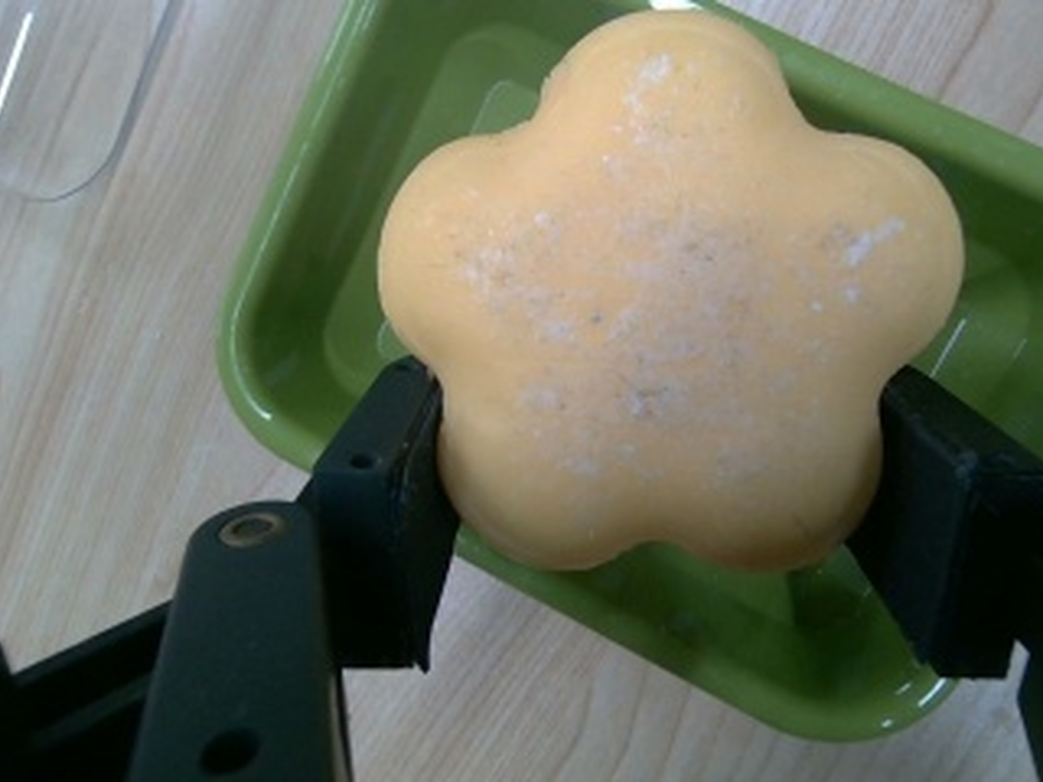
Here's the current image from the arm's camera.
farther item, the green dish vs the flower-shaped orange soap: green dish
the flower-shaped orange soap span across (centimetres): 5.4
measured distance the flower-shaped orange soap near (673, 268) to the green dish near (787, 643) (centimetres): 8.0
